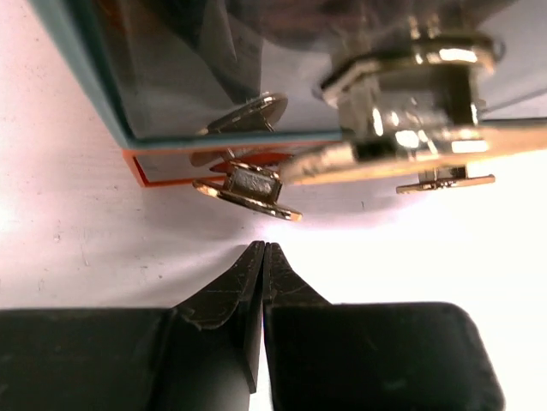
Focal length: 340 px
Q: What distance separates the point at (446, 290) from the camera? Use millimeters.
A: 185 millimeters.
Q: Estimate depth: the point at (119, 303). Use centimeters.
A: 13.6 centimeters.
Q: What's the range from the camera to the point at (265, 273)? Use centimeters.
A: 10.2 centimeters.
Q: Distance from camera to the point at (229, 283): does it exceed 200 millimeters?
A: No.
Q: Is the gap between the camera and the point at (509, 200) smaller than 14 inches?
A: Yes.
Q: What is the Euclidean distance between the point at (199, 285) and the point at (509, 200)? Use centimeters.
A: 19.1 centimeters.
